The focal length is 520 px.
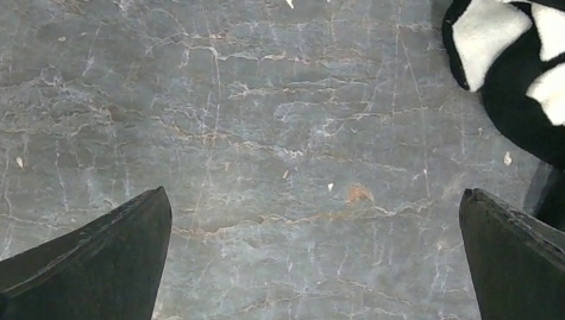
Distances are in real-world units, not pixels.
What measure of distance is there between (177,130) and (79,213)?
0.08 m

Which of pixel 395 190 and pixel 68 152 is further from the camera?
pixel 395 190

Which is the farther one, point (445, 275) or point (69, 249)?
point (445, 275)

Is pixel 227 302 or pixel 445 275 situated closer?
pixel 227 302

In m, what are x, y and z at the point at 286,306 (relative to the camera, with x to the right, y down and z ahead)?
(0.003, 0.101, 0.359)

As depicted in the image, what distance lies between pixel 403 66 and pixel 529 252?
0.27m

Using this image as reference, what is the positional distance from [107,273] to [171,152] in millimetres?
221

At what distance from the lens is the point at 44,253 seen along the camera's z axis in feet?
0.33

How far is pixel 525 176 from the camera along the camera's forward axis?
389 millimetres

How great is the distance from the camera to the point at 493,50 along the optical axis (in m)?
0.34

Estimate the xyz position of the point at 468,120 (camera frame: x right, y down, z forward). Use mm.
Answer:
(137, -29, 370)

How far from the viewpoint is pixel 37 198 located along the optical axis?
1.024 ft

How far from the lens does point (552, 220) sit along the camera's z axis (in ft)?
1.22

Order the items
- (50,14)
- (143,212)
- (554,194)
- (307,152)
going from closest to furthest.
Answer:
(143,212), (50,14), (307,152), (554,194)

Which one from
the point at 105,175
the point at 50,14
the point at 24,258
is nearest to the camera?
the point at 24,258

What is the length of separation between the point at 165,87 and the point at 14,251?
5.12 inches

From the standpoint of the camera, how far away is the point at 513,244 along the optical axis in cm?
10.7

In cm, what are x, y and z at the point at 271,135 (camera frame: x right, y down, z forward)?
(-0.6, -1.7, 33.8)

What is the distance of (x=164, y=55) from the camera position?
0.32 meters

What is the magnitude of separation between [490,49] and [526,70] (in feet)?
0.10

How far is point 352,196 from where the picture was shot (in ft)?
1.17

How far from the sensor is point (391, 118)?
1.165 feet

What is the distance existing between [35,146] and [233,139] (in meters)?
0.12
